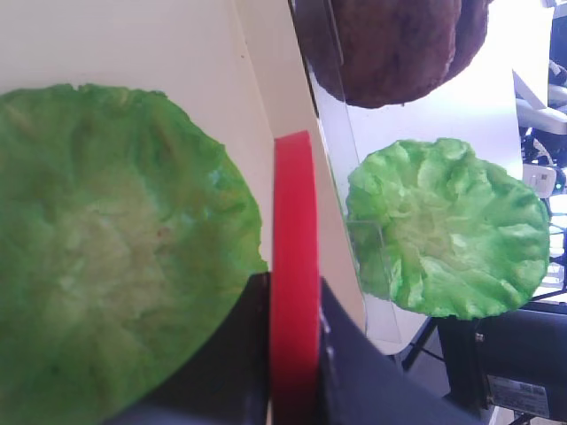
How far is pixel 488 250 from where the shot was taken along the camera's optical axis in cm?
24.5

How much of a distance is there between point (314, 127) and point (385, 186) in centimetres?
7.4

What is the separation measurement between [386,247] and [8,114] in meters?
0.22

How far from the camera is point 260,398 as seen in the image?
69 mm

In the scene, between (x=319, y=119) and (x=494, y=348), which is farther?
(x=494, y=348)

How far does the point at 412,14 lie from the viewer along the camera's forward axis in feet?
0.60

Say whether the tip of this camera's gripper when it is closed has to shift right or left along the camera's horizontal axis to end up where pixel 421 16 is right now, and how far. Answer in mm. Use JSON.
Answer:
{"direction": "right", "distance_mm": 56}

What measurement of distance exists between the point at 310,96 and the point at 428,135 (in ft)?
0.65

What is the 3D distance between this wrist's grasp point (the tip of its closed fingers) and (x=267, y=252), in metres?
0.10

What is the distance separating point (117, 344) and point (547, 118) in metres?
1.17

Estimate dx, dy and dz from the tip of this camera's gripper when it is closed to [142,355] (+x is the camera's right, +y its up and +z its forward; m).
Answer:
(-0.047, -0.025, 0.022)

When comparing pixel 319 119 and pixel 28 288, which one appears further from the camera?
pixel 319 119

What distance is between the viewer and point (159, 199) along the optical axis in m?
0.15

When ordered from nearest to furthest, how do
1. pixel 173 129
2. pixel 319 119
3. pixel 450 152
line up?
pixel 173 129 < pixel 319 119 < pixel 450 152

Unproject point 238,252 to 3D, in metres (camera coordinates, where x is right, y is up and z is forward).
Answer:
(-0.018, -0.024, 0.173)

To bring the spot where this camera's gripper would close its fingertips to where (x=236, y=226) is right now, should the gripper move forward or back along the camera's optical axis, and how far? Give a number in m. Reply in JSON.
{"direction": "forward", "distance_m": 0.052}

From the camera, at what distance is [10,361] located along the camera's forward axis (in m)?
0.12

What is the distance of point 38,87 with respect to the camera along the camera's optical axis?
5.48 inches

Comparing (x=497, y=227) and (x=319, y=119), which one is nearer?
(x=319, y=119)

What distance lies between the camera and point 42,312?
12.1cm

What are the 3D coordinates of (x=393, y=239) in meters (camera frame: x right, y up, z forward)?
(0.068, -0.029, 0.271)

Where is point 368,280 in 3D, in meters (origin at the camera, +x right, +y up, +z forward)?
(0.050, -0.052, 0.260)

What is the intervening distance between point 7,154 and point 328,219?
0.15 metres

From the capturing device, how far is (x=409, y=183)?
253 millimetres

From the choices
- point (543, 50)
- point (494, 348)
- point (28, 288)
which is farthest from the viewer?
point (543, 50)

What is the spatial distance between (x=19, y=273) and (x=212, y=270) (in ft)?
0.21

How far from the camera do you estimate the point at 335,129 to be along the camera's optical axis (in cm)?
22.7
